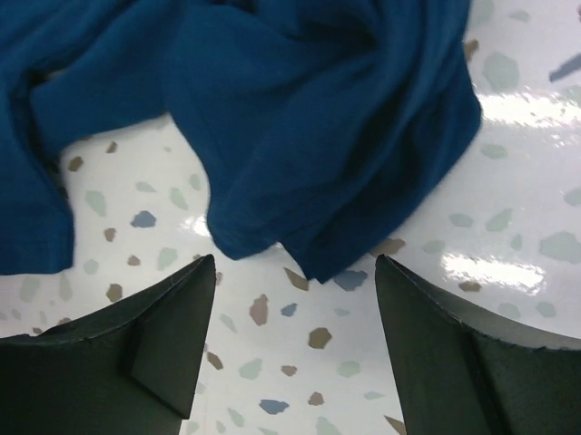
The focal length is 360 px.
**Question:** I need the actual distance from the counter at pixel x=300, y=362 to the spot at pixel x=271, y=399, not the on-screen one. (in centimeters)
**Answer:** Approximately 3.5 cm.

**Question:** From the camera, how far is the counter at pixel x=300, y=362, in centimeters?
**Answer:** The camera is 21.7 cm from the counter at pixel x=300, y=362.

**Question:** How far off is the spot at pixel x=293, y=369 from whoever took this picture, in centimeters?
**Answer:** That's 21.9 cm.

